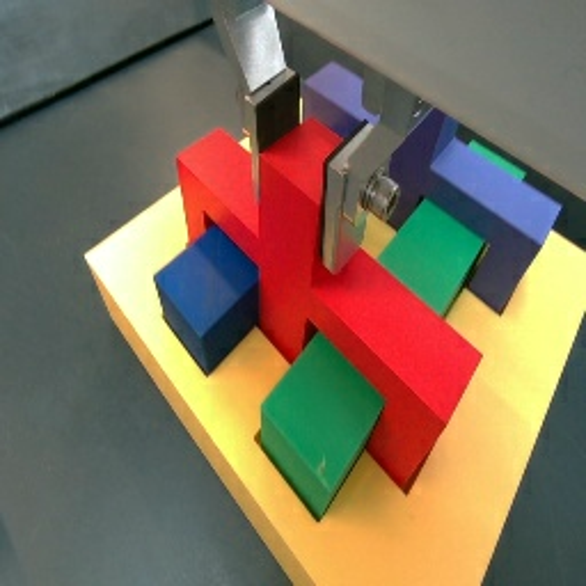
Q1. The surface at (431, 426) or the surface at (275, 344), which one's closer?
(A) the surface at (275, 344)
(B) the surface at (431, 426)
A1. (B) the surface at (431, 426)

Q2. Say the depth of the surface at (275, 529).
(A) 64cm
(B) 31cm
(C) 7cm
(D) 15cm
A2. (D) 15cm

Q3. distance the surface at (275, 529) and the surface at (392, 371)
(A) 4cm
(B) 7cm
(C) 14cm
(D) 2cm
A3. (B) 7cm

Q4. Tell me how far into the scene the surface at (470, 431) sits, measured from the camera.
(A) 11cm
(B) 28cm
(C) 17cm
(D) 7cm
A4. (C) 17cm

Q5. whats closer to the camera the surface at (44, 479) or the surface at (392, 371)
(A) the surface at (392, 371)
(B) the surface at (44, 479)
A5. (A) the surface at (392, 371)

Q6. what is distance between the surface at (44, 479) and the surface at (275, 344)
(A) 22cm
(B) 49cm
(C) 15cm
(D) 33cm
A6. (C) 15cm

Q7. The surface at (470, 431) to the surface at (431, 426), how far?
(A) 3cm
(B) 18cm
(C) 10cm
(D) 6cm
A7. (D) 6cm

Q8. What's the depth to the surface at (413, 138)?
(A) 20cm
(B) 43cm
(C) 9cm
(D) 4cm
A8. (A) 20cm

